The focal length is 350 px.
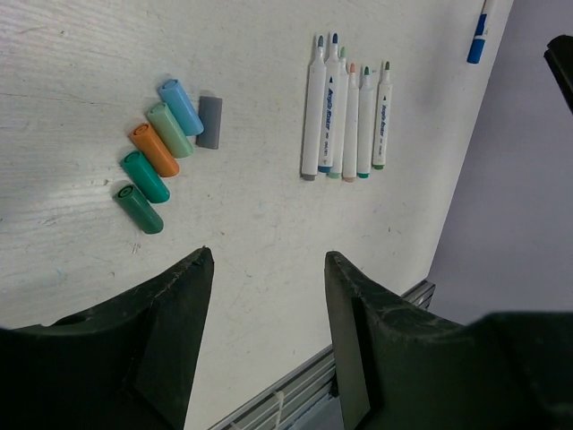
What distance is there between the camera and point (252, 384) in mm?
362

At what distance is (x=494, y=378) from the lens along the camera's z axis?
35 millimetres

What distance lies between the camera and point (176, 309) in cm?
9.9

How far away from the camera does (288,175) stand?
0.29 meters

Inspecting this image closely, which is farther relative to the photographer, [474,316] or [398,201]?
[474,316]

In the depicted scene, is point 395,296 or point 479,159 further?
point 479,159

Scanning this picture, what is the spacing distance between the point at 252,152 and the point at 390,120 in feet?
0.70

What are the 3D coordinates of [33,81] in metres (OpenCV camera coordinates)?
(-0.104, -0.058, 0.147)

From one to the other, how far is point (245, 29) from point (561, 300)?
747 mm

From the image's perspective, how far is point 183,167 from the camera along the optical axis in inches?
8.49

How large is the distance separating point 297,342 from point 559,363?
1.302 feet

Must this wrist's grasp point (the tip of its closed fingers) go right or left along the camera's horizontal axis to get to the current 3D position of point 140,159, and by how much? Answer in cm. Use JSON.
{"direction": "left", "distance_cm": 6.8}

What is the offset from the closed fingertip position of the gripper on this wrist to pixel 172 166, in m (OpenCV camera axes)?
(-0.055, -0.046, 0.047)

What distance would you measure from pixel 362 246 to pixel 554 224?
437mm

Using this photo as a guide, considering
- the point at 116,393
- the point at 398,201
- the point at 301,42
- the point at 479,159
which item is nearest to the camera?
the point at 116,393

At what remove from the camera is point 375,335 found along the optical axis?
0.07 m

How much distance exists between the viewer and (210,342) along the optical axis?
29.0 cm

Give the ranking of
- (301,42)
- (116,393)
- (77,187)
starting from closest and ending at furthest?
(116,393) → (77,187) → (301,42)

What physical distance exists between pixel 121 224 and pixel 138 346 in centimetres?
13.9

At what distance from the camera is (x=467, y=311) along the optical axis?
2.507ft

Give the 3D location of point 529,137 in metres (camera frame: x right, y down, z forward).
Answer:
(0.456, -0.148, 0.634)

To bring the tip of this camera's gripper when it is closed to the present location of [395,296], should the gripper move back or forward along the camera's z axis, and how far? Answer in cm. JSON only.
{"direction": "back", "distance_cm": 5.6}

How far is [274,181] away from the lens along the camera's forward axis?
28.3 cm

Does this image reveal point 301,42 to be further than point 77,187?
Yes

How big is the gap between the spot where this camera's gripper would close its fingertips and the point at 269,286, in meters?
0.18

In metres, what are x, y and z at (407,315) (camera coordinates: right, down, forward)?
(0.029, 0.022, 0.078)

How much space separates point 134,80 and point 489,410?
0.19 metres
